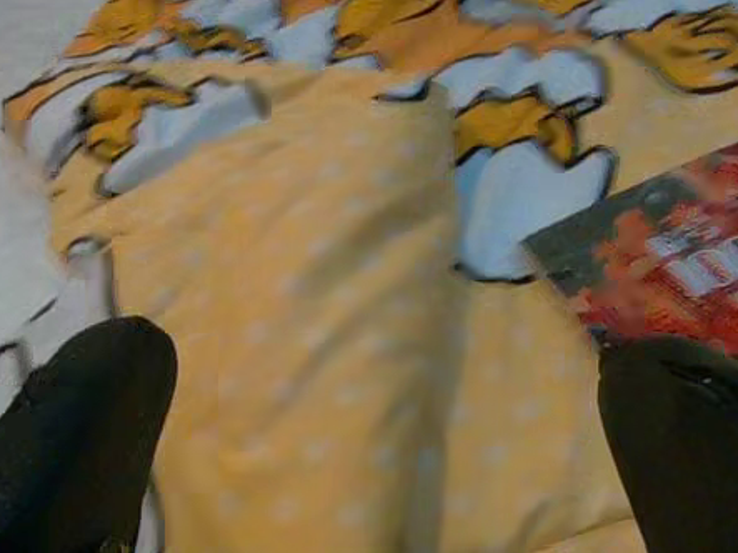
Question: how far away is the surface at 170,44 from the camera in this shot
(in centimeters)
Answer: 63.4 cm

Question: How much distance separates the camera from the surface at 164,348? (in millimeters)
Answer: 97 mm

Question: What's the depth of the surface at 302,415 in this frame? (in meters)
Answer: 0.274 m

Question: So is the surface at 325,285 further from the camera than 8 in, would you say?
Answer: yes

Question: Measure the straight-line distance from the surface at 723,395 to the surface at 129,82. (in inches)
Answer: 20.8 in

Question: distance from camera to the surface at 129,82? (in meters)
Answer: 0.526 m

